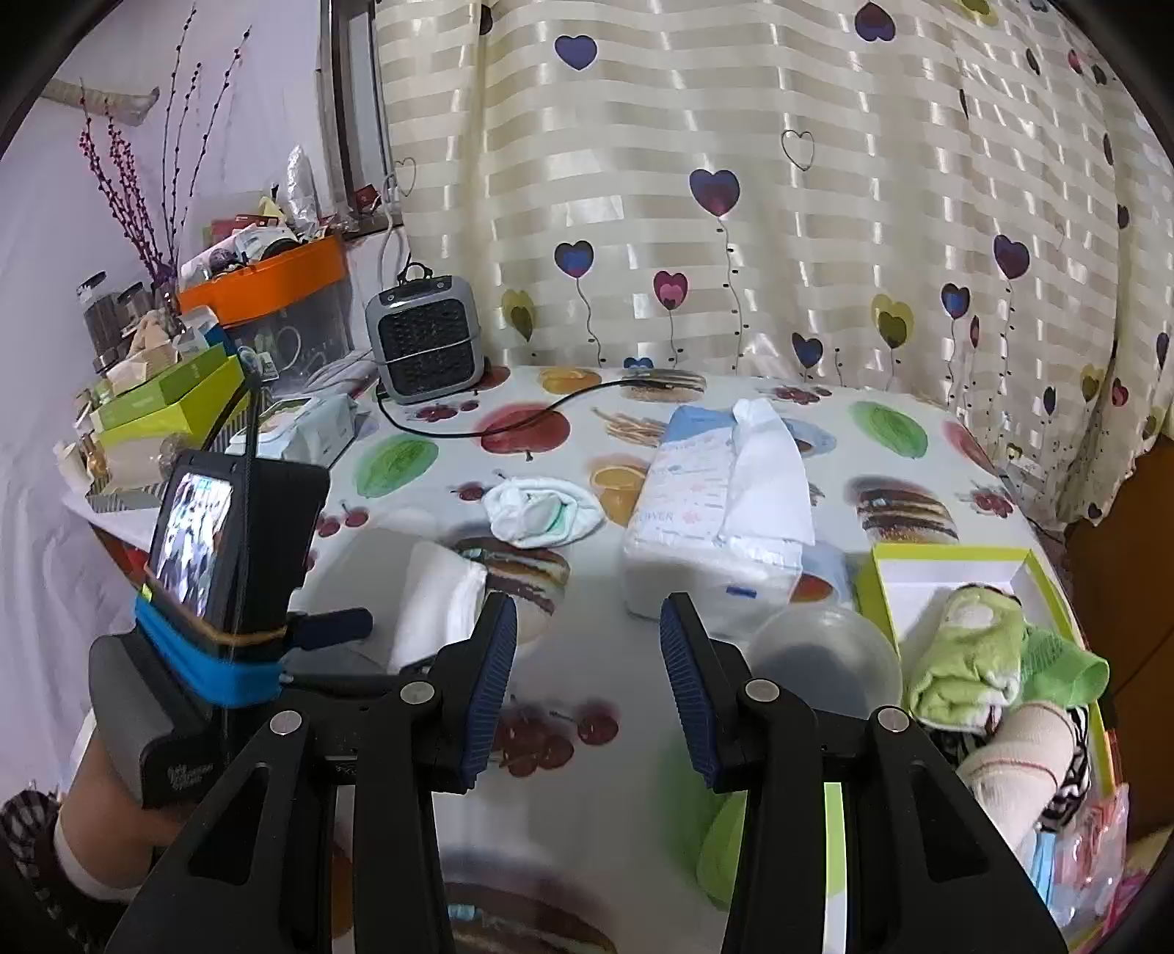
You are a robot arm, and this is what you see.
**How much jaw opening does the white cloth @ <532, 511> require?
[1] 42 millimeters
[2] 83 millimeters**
[1]

